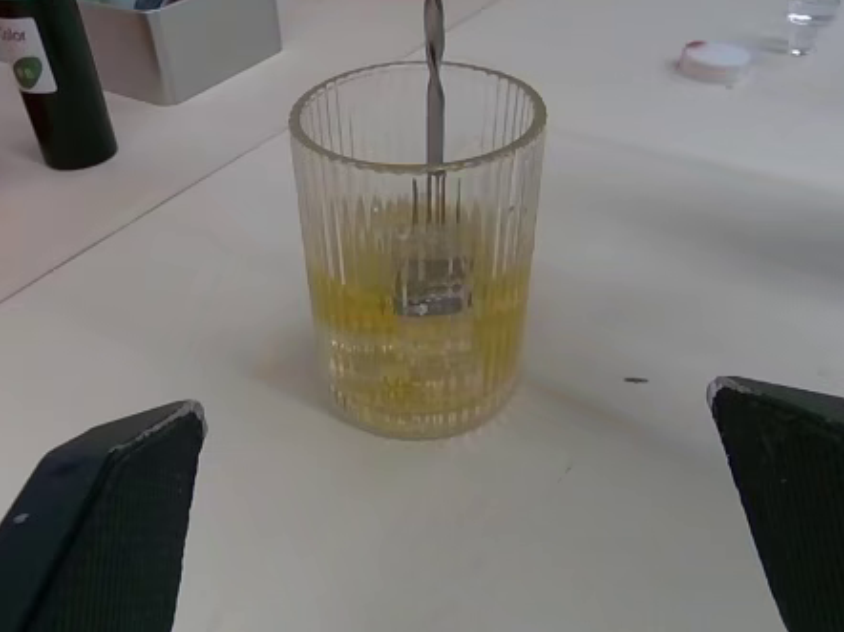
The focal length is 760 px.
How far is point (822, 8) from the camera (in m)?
0.442
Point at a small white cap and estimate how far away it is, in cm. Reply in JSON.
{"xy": [718, 63], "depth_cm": 42.0}
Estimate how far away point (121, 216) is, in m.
0.350
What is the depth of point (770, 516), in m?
0.088
